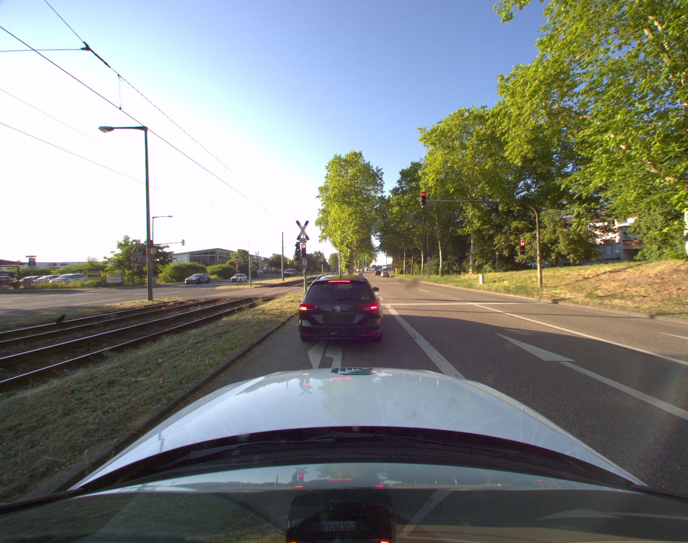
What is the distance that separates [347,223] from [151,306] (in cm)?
2638

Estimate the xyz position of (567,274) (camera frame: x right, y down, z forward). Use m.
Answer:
(13.80, 0.28, 16.27)

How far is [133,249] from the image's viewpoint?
1359 inches

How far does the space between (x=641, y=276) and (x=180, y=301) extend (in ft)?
77.9

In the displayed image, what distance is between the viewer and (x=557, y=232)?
24969 mm

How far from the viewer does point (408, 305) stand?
1122 centimetres

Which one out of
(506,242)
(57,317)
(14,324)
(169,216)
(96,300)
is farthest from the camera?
(169,216)

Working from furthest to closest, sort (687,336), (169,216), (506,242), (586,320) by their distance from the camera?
(169,216) > (506,242) > (586,320) > (687,336)

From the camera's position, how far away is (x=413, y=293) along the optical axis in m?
17.4

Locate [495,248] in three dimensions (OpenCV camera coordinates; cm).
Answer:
(1619, -239, 2836)

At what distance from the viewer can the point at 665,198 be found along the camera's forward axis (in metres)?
13.5

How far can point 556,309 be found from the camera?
9.55m

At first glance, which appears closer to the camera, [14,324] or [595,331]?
[595,331]

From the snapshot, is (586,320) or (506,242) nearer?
(586,320)

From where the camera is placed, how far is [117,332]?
697cm

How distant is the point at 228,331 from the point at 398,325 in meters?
4.42

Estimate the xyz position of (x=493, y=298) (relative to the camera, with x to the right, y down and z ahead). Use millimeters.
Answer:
(7523, 1482, 13389)

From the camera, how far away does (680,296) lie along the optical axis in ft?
30.8

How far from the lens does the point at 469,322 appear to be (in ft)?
24.2

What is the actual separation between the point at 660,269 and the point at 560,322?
9.30 m

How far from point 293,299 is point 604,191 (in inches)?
844

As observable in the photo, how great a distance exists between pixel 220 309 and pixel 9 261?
38.3 meters

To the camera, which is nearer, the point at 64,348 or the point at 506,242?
the point at 64,348
